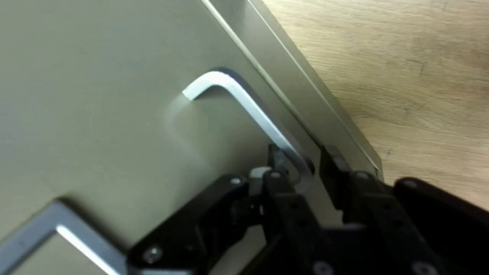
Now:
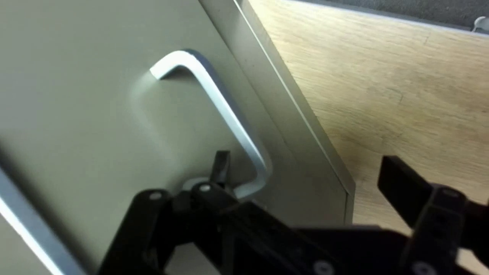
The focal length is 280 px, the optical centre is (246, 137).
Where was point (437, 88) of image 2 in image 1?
[459, 53]
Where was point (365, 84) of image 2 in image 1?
[384, 59]
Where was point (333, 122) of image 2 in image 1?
[354, 101]
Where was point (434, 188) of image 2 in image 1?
on the gripper
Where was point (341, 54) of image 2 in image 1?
[356, 31]
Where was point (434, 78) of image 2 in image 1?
[455, 44]
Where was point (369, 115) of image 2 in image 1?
[390, 90]
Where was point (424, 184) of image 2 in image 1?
on the gripper
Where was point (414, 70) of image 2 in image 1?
[433, 39]
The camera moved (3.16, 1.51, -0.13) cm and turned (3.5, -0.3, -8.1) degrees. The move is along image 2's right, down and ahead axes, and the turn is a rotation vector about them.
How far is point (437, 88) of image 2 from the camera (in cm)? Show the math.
Match in image 1: (459, 53)
Lens distortion: small
With the camera's turn undone = (459, 53) rotated by (-3.5, 0.3, 8.1) degrees = (467, 101)
Parallax in x = 467 - 437 = 30 px
Pixels from centre = 467 - 246 = 221 px
Depth = (focal length * move right - pixels from centre * move ahead) / parallax = (280 * 3.16 - 221 * (-0.13)) / 30 = (884.8 - (-28.73)) / 30 = 913.53 / 30 = 30.5 cm
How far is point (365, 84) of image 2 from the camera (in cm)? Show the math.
Match in image 1: (384, 59)
Lens distortion: small
With the camera's turn undone = (384, 59) rotated by (-3.5, 0.3, 8.1) degrees = (392, 97)
Parallax in x = 392 - 365 = 27 px
Pixels from centre = 392 - 246 = 146 px
Depth = (focal length * move right - pixels from centre * move ahead) / parallax = (280 * 3.16 - 146 * (-0.13)) / 27 = (884.8 - (-18.98)) / 27 = 903.78 / 27 = 33.5 cm
